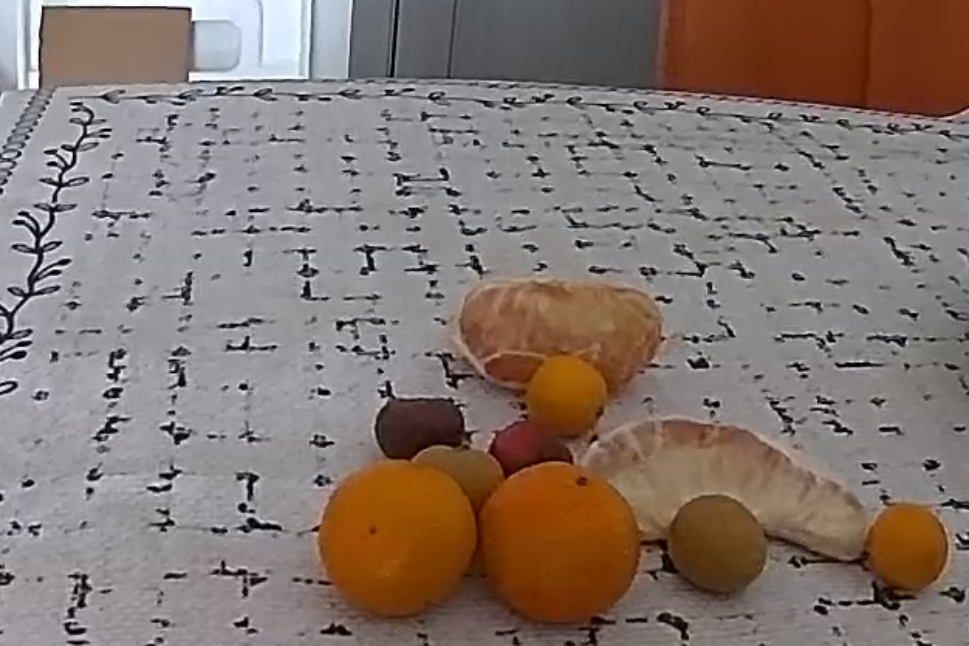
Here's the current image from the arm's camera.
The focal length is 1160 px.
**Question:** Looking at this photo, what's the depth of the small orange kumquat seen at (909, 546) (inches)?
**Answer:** 12.1 inches

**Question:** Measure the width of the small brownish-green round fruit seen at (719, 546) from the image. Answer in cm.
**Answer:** 2.8 centimetres

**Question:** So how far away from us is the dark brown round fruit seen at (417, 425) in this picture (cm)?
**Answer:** 33.3 centimetres

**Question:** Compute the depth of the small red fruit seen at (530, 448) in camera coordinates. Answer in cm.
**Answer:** 32.2 centimetres

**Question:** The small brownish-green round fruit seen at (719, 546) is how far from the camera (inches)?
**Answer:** 11.8 inches

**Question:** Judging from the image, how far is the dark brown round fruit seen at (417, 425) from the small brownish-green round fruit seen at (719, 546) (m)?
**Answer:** 0.093 metres

